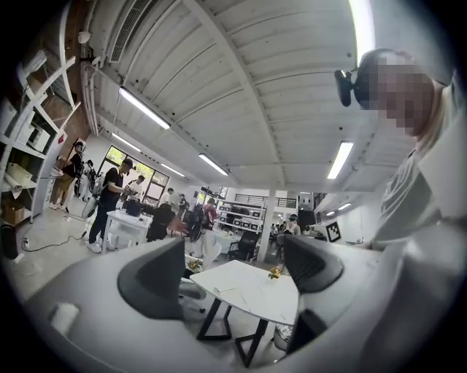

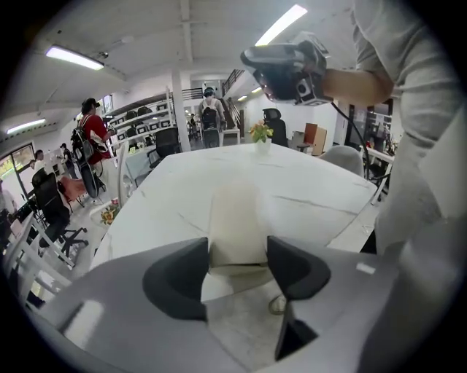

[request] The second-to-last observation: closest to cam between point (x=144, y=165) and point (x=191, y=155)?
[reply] Point (x=191, y=155).
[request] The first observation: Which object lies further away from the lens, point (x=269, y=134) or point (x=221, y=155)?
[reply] Point (x=221, y=155).
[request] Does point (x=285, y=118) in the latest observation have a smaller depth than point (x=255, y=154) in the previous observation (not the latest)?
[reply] No.
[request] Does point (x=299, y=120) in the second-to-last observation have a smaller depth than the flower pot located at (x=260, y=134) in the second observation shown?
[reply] No.
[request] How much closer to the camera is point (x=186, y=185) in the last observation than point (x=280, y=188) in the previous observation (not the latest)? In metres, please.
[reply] 3.75m.
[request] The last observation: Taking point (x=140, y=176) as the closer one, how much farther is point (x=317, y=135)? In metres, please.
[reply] About 0.48m.
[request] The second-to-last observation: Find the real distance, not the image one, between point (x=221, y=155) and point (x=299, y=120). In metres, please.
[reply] About 2.28m.
